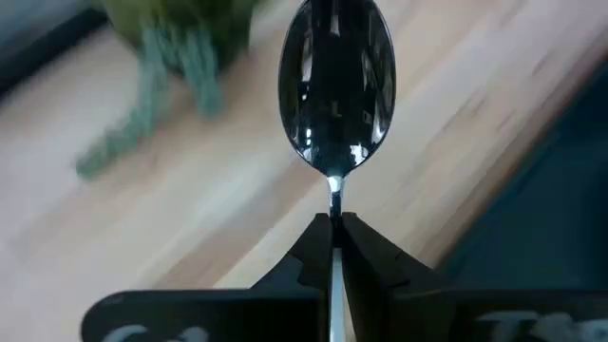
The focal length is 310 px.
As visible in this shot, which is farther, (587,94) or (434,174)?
(587,94)

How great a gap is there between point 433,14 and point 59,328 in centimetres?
40.9

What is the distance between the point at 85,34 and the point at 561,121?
1.397 ft

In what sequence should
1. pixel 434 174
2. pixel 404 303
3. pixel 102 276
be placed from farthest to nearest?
pixel 434 174
pixel 102 276
pixel 404 303

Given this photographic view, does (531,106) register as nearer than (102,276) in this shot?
No

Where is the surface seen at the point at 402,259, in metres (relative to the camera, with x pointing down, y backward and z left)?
(0.020, -0.070, -0.022)

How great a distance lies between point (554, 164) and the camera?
26.9 cm

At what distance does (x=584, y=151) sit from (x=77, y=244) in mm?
431

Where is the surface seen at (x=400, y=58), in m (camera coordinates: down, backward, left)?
(-0.108, -0.286, -0.087)

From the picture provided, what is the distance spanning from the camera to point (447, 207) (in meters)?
0.255

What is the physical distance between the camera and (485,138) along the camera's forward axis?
273 millimetres

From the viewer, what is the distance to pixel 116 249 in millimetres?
229

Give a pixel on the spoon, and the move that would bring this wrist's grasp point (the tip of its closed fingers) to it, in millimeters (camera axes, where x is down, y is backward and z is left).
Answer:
(338, 81), offset (-45, 23, 1)

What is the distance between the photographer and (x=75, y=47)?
0.856 ft

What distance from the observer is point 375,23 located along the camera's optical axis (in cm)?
8.0

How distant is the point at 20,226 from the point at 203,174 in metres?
0.138

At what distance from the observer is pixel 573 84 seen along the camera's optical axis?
0.966ft

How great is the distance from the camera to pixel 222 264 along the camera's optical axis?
0.232 metres
